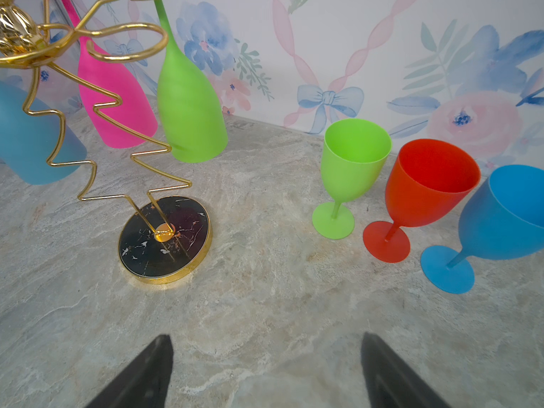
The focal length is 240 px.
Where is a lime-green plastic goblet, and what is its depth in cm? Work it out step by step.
Pixel: (357, 147)
Endpoints: (316, 229), (367, 120)
Size in pixels = sqrt((367 - 316)^2 + (229 - 120)^2) = 120 px
Actual size ≈ 18.5 cm
Depth = focal length * actual size / size in pixels = 240 * 18.5 / 120 = 37.0 cm
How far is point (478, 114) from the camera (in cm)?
43.1
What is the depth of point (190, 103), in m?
0.275
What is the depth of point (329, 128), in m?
0.316
